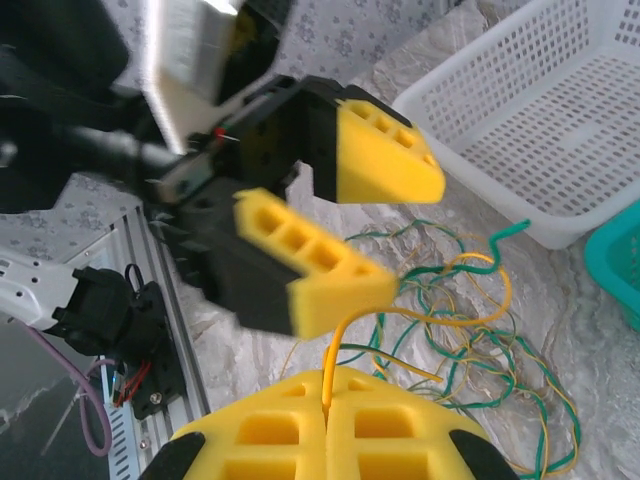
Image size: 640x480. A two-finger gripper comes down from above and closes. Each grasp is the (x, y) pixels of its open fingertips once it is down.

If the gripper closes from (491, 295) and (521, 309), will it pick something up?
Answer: Yes

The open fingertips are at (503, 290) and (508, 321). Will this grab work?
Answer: No

